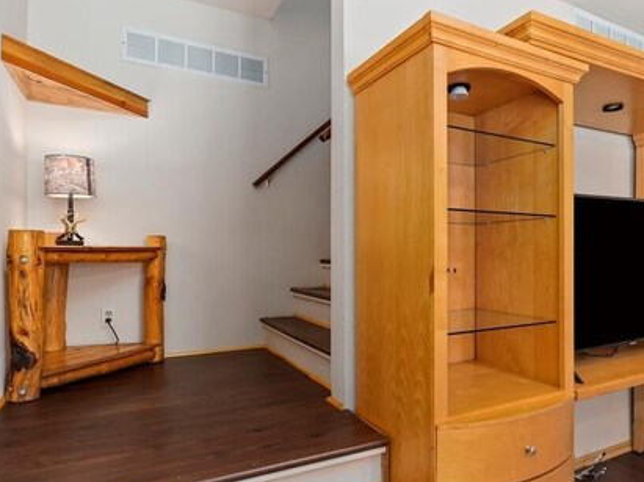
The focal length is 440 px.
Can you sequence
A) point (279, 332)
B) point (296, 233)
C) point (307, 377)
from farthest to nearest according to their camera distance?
point (296, 233) > point (279, 332) > point (307, 377)

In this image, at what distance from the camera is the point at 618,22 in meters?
2.73

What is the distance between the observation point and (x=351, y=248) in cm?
199

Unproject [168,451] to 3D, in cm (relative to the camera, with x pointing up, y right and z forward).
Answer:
(-77, -55, 167)

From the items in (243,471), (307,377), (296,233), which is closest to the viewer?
(243,471)

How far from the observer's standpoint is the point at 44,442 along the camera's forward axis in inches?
71.0

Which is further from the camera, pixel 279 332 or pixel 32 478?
pixel 279 332

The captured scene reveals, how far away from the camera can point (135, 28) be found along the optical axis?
3.25 metres

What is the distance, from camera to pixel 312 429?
1800 millimetres

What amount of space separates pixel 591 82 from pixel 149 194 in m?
2.77

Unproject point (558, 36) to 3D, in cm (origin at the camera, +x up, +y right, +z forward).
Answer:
(83, 96, 173)

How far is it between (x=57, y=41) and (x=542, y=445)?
354 centimetres

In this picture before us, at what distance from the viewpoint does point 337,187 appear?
206 centimetres

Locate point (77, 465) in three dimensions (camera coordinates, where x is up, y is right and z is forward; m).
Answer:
(-0.77, -0.83, 1.60)

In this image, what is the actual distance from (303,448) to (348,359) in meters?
0.46

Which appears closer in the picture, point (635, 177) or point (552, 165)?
point (552, 165)

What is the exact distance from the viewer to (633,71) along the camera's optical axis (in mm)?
1888

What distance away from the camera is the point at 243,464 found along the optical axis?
5.03ft

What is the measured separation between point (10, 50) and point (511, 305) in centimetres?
272

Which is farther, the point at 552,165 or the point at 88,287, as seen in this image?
the point at 88,287

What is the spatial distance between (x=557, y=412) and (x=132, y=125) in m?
3.06

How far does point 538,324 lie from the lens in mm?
1758

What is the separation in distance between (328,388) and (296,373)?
39 cm
